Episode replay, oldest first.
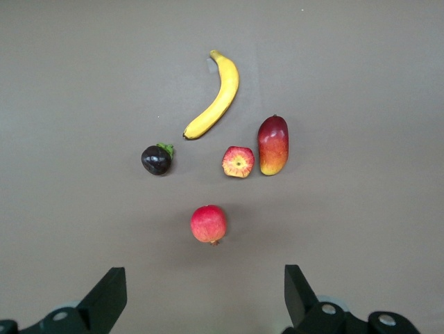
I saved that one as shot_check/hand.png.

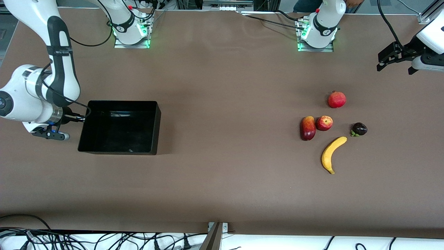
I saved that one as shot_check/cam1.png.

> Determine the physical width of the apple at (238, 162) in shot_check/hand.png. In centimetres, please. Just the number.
6.0
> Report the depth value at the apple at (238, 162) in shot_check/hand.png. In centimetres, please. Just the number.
53.2
